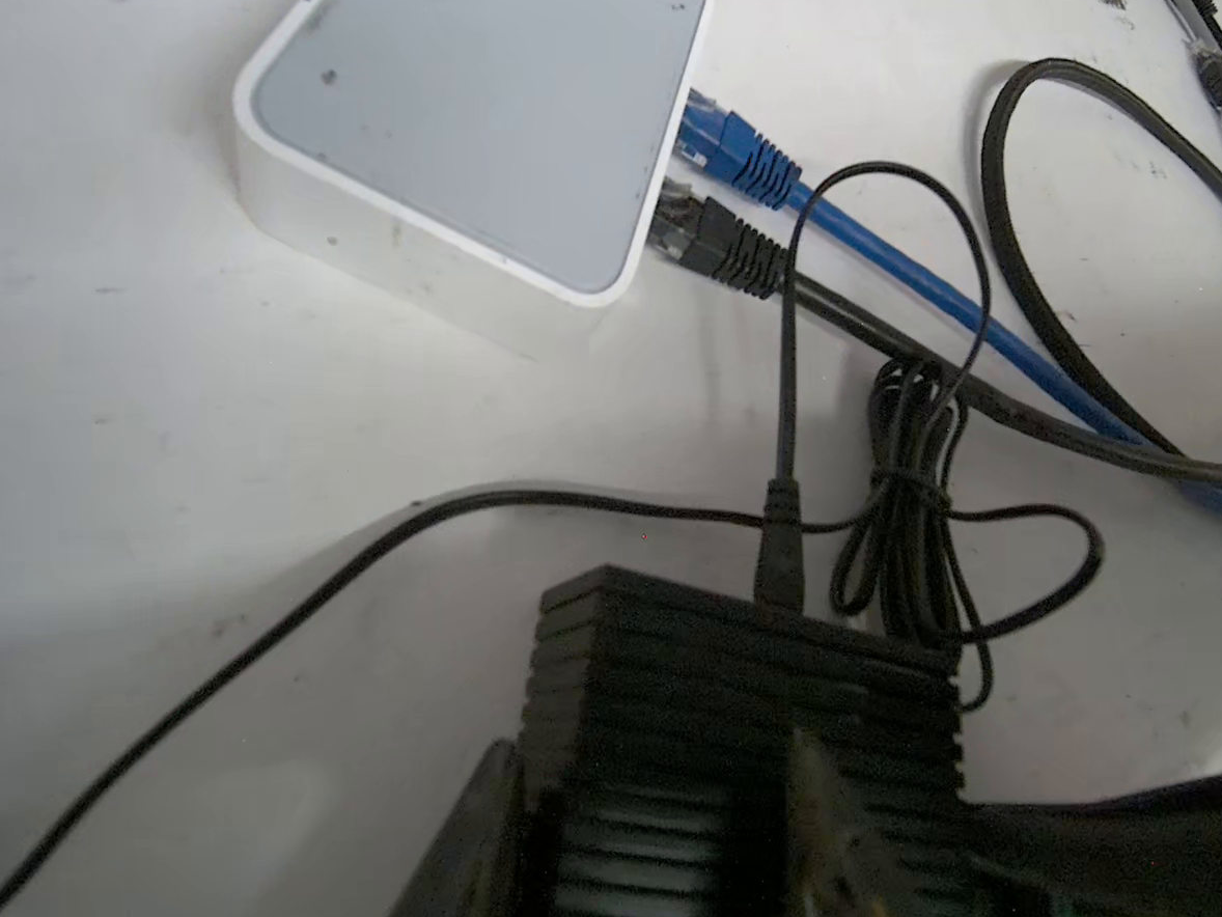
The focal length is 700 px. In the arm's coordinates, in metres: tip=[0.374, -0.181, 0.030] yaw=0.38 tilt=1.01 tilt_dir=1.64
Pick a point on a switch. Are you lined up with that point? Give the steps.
Switch: at (737, 712)
Going straight down, the gripper lands at: (645, 776)
Offset right in the picture ≈ 0.011 m
Offset up in the picture ≈ 0.008 m
Picture right, in the arm's axes = (cos(yaw), sin(yaw)) = (cos(0.38), sin(0.38)) = (0.929, 0.371)
Picture up, in the arm's axes = (-sin(yaw), cos(yaw)) = (-0.371, 0.929)
Move = offset right × picture right + offset up × picture up = 0.011 × (0.929, 0.371) + 0.008 × (-0.371, 0.929) = (0.007, 0.012) m
New position = tip + move = (0.374, -0.181) + (0.007, 0.012) = (0.381, -0.169) m
Length of the move = √(0.007² + 0.012²) = 0.014 m
Lined up (within 0.02 m)? 0.014 < 0.02, so yes
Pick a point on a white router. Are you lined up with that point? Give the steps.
White router: at (480, 77)
Going straight down, the gripper lands at: (645, 776)
Offset right in the picture ≈ -0.034 m
Offset up in the picture ≈ 0.107 m
Picture right, in the arm's axes = (cos(yaw), sin(yaw)) = (cos(0.38), sin(0.38)) = (0.929, 0.371)
Picture up, in the arm's axes = (-sin(yaw), cos(yaw)) = (-0.371, 0.929)
Move = offset right × picture right + offset up × picture up = -0.034 × (0.929, 0.371) + 0.107 × (-0.371, 0.929) = (-0.071, 0.087) m
New position = tip + move = (0.374, -0.181) + (-0.071, 0.087) = (0.303, -0.094) m
Length of the move = √((-0.071)² + 0.087²) = 0.112 m
Lined up (within 0.02 m)? 0.112 ≥ 0.02, so no
